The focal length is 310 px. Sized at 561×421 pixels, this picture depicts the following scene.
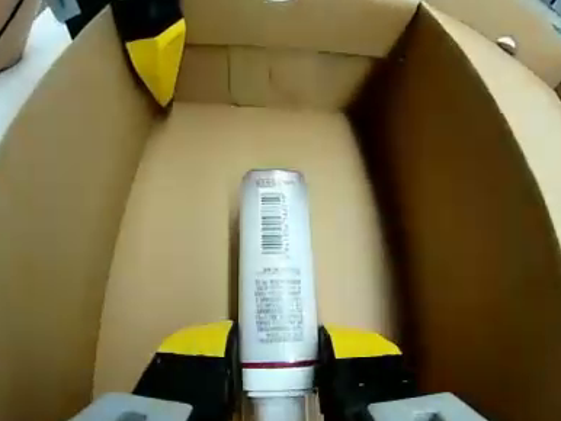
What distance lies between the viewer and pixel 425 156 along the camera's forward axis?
0.14 metres

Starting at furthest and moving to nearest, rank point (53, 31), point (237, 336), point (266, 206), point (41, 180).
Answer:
point (53, 31) → point (266, 206) → point (237, 336) → point (41, 180)

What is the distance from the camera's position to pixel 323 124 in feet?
0.63

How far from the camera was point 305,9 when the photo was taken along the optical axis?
0.13m

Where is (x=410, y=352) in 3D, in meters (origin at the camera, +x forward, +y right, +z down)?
(0.130, 0.064, 0.070)

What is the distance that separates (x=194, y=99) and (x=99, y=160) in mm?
88

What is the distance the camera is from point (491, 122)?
0.09 metres

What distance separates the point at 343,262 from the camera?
150 mm

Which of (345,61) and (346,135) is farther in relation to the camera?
(346,135)

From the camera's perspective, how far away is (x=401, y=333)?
134 millimetres

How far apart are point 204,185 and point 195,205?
13 millimetres

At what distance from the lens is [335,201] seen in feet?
0.55

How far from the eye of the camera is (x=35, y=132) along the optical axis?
0.07 meters

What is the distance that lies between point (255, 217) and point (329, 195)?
5.6 cm

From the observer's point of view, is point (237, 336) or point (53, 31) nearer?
point (237, 336)

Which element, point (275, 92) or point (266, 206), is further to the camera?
point (275, 92)

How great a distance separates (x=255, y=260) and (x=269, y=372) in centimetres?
4.3

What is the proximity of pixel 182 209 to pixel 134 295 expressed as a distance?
0.05 meters

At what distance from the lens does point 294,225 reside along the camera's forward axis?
0.413 ft

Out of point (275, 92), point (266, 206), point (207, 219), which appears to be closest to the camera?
point (266, 206)

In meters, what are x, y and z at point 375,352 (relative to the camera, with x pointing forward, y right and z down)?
(0.084, 0.030, 0.044)

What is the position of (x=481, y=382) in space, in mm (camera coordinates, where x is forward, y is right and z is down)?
(79, 73, 63)

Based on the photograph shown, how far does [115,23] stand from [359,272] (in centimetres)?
16.7
